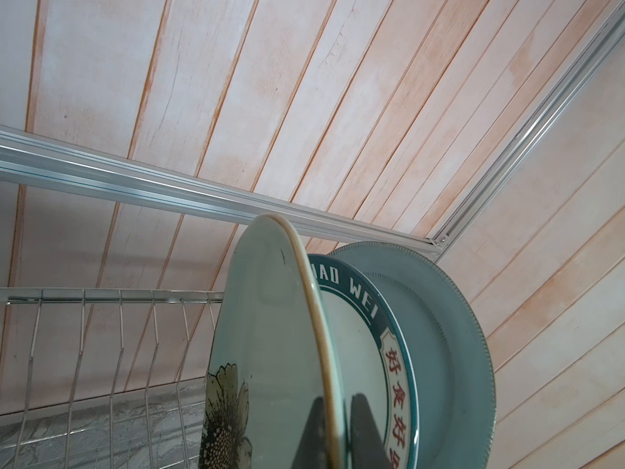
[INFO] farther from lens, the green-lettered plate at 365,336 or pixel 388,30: Pixel 388,30
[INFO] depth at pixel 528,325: 0.565 meters
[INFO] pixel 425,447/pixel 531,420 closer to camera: Pixel 425,447
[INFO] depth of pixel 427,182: 0.578 meters
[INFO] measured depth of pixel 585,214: 0.517 meters
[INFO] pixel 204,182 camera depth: 0.361 meters
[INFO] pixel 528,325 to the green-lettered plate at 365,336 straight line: 0.551 meters
